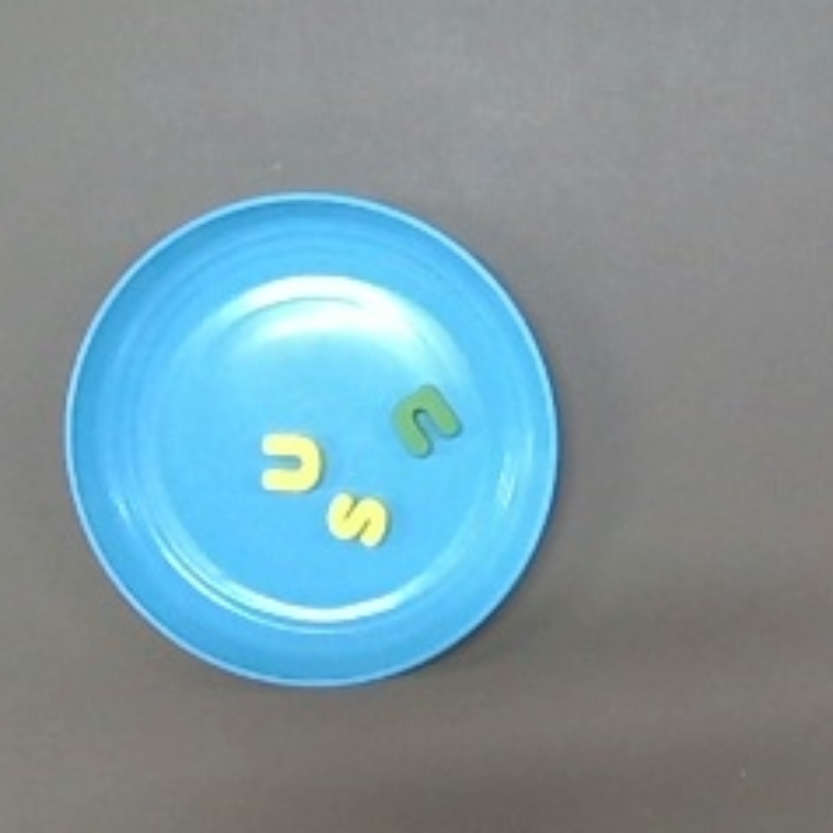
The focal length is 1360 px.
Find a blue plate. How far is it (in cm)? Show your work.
Location: (309, 435)
Opposite edges: (311, 194), (311, 684)
Span in pixels = 684 − 194 = 490 px
Actual span ≈ 19.7 cm
Depth = focal length × actual span / span in pixels = 1360 × 19.7 / 490 = 54.7 cm
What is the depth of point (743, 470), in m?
0.561
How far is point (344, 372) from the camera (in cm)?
55.5
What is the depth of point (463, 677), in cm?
57.8
